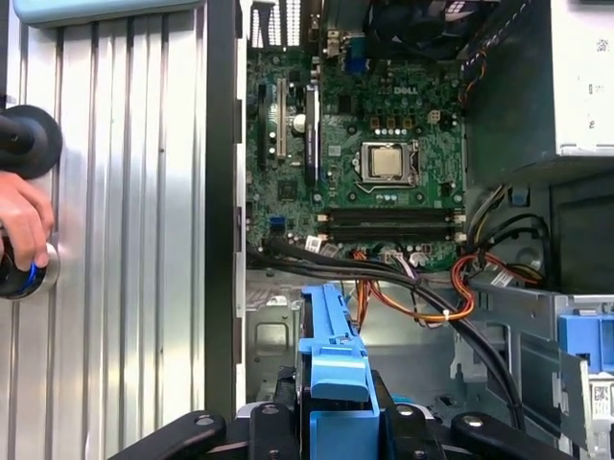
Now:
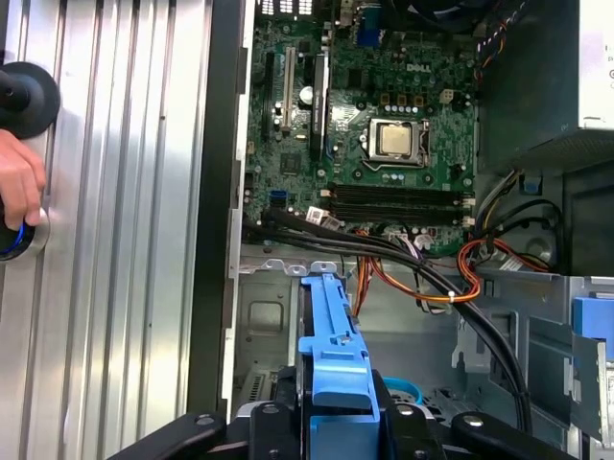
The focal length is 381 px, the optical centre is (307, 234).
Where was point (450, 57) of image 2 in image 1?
[435, 78]
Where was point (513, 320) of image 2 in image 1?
[507, 332]
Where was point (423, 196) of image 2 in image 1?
[416, 215]
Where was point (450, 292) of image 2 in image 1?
[445, 311]
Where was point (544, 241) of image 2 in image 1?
[534, 251]
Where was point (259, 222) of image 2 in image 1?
[260, 249]
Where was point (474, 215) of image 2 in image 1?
[466, 230]
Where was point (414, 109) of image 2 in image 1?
[404, 131]
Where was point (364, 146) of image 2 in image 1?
[356, 169]
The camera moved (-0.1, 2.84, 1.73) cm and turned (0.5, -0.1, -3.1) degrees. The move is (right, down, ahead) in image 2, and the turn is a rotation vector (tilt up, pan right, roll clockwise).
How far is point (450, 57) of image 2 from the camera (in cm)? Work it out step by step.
Same point in image 1: (435, 78)
Lens distortion: small
With the camera's turn undone = (435, 78) rotated by (-0.5, 0.1, 3.1) degrees = (443, 89)
Disparity in y = 89 - 57 = 32 px
Pixels from centre = 89 - 234 = -145 px
Depth = (focal length * move down - pixels from centre * move ahead) / disparity = (381 * 2.84 - (-145) * 1.73) / 32 = (1082.04 - (-250.85)) / 32 = 1332.89 / 32 = 41.7 cm
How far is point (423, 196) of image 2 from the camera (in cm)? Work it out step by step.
Same point in image 1: (416, 215)
Lens distortion: small
With the camera's turn undone = (416, 215) rotated by (-0.5, 0.1, 3.1) degrees = (417, 224)
Disparity in y = 224 - 196 = 28 px
Pixels from centre = 224 - 234 = -10 px
Depth = (focal length * move down - pixels from centre * move ahead) / disparity = (381 * 2.84 - (-10) * 1.73) / 28 = (1082.04 - (-17.3)) / 28 = 1099.34 / 28 = 39.3 cm
